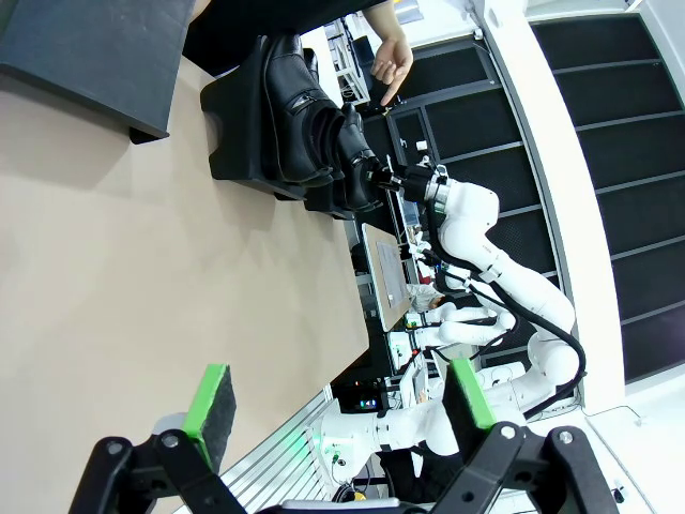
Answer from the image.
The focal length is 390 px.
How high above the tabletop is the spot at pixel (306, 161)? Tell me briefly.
Its height is 136 millimetres.
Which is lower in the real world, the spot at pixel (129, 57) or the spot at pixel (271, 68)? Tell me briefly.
The spot at pixel (129, 57) is lower.
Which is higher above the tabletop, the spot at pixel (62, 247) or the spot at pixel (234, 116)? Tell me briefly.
It's the spot at pixel (234, 116).
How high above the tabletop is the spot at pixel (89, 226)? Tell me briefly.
Its height is 0 millimetres.
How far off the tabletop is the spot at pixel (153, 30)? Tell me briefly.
It's 90 millimetres up.
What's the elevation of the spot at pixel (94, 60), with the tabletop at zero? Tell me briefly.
Its height is 75 millimetres.
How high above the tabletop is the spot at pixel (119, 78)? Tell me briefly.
It's 73 millimetres up.
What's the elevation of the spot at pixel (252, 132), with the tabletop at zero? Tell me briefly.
It's 82 millimetres up.
